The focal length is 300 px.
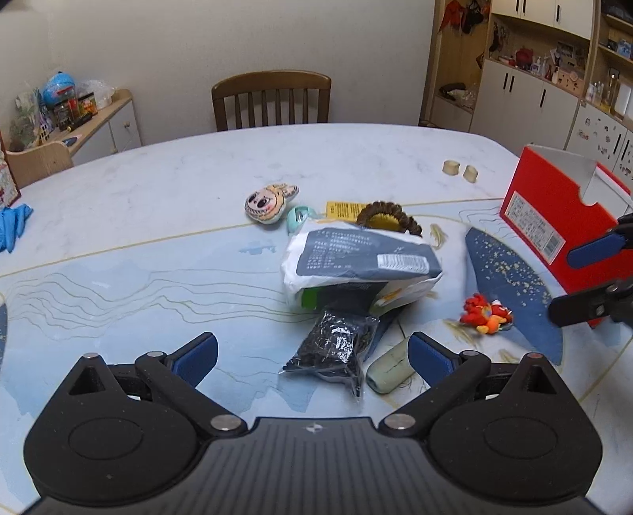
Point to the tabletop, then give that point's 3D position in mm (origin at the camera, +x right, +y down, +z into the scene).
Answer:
(158, 190), at (-215, -102, 364)

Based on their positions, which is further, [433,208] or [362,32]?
[362,32]

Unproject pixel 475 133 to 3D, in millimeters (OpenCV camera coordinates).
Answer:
(1482, -1188, 2224)

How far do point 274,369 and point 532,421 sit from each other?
0.17 metres

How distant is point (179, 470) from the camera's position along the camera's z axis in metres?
0.04

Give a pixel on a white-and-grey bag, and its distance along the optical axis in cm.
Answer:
(356,266), 18.1 cm

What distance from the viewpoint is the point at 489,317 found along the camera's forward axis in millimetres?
215

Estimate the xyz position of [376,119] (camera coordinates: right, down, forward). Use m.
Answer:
(0.297, -0.678, 1.251)

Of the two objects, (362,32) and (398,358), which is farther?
(362,32)

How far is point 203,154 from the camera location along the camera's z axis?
0.44 m

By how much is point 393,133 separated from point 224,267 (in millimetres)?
451

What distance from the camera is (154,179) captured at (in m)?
0.39

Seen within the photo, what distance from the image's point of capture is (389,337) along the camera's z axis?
219 mm

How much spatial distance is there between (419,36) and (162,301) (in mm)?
1428

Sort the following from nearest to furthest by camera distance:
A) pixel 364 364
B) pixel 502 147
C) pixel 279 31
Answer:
pixel 364 364 → pixel 502 147 → pixel 279 31

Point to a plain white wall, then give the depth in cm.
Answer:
[198, 40], 80.3 cm

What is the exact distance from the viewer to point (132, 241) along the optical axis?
0.948 ft

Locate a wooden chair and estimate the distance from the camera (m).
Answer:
(271, 81), 0.950 m

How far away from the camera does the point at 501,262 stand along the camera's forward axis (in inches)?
11.18

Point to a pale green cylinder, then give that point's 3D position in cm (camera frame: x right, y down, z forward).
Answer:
(390, 370), at (5.1, 7.0, 18.2)

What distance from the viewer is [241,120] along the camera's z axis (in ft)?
3.40

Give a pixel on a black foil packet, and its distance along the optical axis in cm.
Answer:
(336, 349), 17.7 cm

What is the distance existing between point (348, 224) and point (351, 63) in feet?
3.77
